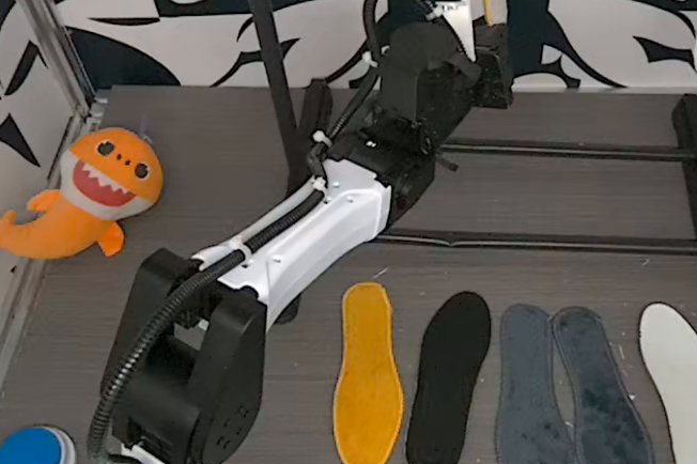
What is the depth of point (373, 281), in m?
1.026
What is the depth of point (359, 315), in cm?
98.6
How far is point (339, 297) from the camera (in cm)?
100.7
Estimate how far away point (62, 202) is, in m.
1.027
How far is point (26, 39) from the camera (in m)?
1.141
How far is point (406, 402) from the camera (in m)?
0.913
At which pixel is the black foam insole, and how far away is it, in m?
(455, 330), 0.979 m
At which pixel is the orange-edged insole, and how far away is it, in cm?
(677, 354), 96.2 cm
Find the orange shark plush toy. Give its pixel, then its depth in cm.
(112, 175), 102.5 cm
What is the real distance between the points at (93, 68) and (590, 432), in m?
0.901
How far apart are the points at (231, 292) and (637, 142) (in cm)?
79.6
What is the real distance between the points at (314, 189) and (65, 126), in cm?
80.1
